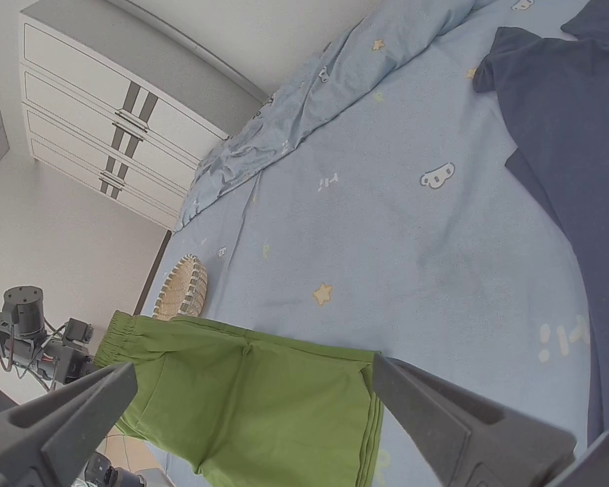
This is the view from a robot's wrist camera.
[request] Please determine how far apart pixel (271, 278) and pixel (125, 62) are. Measure in mm. Digits only.
[reply] 1459
[request] distance camera pixel (398, 144)
Measure in mm. Digits only.
[reply] 428
[request] is pixel (158, 236) nearer to camera compared to pixel (271, 278)
[reply] No.
